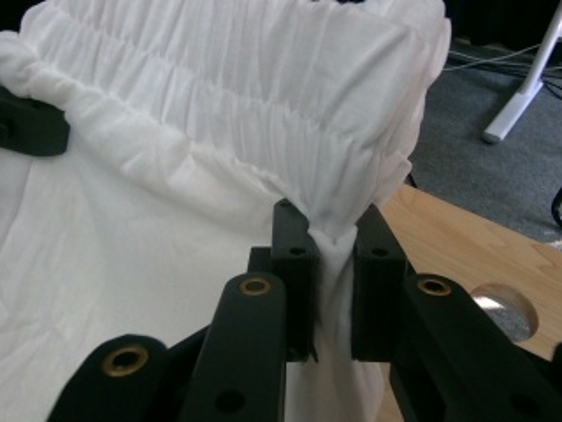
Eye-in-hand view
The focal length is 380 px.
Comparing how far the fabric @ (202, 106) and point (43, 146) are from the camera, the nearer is the fabric @ (202, 106).
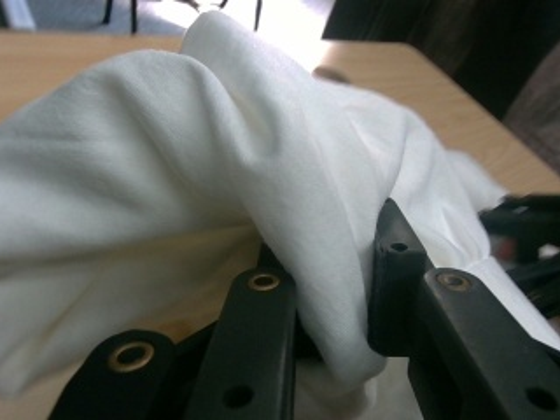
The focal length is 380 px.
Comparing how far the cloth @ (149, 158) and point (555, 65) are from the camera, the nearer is the cloth @ (149, 158).
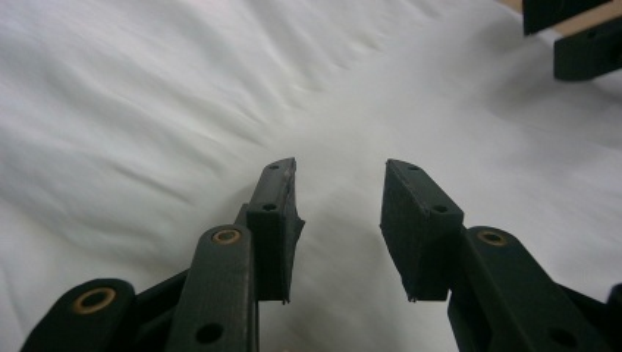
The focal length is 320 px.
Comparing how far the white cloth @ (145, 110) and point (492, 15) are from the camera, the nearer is the white cloth @ (145, 110).
